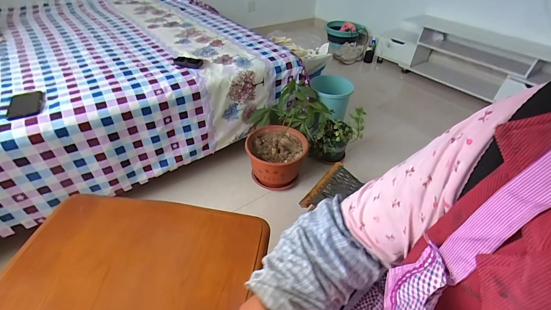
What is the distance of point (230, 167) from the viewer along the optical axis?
1.24 meters

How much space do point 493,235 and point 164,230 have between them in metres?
0.50

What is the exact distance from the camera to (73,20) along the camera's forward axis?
4.610 feet

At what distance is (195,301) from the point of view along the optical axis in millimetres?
432

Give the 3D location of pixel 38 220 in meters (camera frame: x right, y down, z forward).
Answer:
(-0.770, 0.212, 0.877)

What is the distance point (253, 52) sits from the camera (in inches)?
46.36

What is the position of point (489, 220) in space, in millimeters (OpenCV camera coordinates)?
(150, 46, 189)

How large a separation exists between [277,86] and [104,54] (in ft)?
2.38

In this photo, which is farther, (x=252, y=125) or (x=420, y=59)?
(x=420, y=59)

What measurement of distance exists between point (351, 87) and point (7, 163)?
4.705ft

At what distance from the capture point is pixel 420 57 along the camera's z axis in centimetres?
211.1

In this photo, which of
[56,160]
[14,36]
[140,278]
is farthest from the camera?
[14,36]

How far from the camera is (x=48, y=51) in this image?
44.15 inches

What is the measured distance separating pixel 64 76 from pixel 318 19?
2.30 meters

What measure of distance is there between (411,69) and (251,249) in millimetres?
2126

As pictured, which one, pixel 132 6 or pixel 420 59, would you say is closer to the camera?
pixel 132 6

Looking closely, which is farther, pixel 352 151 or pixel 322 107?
pixel 352 151

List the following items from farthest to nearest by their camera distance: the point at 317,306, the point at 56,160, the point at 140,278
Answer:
1. the point at 56,160
2. the point at 140,278
3. the point at 317,306

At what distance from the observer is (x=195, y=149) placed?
1.10m

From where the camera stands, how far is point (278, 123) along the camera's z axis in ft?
4.17

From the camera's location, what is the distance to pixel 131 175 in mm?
998

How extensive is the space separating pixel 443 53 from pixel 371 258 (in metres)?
2.30

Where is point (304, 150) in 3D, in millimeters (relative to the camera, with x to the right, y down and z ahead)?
(122, -21, 1129)
